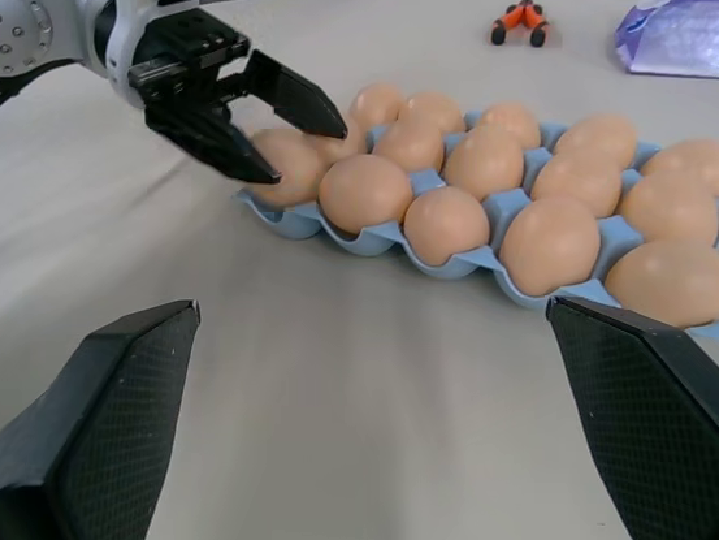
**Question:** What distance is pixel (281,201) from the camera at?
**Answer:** It's 27.9 cm away.

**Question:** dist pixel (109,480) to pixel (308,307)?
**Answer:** ~20.5 cm

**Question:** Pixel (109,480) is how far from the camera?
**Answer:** The depth is 6.3 cm.

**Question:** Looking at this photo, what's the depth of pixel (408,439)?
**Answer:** It's about 20.2 cm away.

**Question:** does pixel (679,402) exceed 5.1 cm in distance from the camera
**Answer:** Yes.

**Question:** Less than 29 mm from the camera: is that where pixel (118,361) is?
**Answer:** No.

